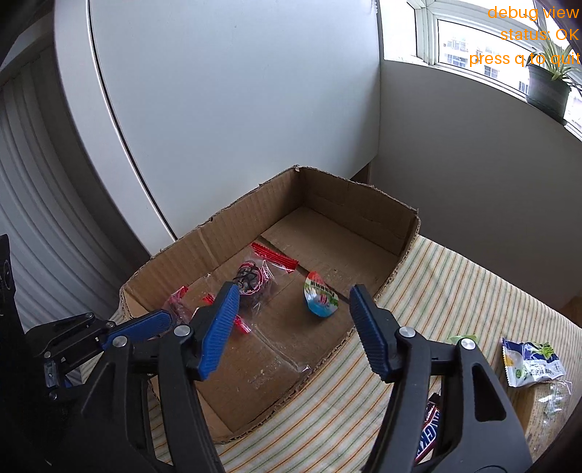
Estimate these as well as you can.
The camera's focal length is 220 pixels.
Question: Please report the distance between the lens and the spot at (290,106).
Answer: That's 0.320 m.

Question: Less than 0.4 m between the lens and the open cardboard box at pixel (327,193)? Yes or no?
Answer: yes

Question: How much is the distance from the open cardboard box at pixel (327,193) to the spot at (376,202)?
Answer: Estimated: 0.065 m.

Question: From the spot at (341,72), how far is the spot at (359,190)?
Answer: Estimated: 0.310 m.

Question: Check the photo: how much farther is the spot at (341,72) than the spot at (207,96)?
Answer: It's 0.151 m farther away.

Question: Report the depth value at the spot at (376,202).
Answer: It's 0.220 m away.

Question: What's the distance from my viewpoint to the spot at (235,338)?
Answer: It's 0.181 m away.

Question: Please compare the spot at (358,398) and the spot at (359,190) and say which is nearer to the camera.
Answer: I'd say the spot at (358,398).

